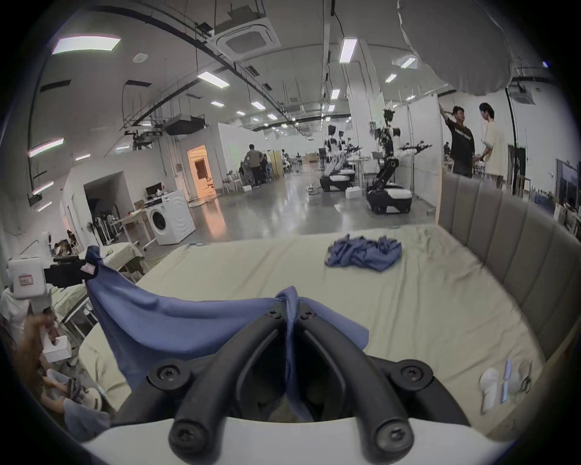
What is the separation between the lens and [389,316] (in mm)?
448

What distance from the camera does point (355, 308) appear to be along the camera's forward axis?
0.513 metres

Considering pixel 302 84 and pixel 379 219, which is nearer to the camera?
pixel 379 219

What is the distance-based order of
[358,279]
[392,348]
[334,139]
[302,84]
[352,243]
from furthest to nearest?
[302,84], [334,139], [352,243], [358,279], [392,348]

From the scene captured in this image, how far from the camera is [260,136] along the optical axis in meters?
7.158

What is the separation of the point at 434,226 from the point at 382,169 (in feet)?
5.577

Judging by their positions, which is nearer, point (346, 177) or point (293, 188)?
point (346, 177)

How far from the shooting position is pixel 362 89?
13.534 ft

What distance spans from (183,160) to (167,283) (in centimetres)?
815.8

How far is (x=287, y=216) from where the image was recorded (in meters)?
2.902

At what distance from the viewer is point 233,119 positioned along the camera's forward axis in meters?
6.543

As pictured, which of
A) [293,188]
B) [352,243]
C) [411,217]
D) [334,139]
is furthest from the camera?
[293,188]

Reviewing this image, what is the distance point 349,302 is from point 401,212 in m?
2.285

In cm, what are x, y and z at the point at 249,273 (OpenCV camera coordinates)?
(-19.8, 19.3, 79.4)

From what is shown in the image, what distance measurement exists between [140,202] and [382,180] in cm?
788.4

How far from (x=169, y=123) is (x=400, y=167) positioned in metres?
7.623

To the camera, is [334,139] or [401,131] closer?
[401,131]

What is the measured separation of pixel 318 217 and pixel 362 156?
6.427 ft

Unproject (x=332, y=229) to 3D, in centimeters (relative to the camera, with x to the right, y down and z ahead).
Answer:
(53.7, -4.4, 215.1)

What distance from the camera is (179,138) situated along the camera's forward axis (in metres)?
6.168

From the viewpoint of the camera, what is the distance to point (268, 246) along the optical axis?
3.342 feet

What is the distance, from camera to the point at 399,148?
1.863 metres

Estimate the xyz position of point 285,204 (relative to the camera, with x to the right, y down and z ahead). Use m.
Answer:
(-0.099, -0.598, 3.573)
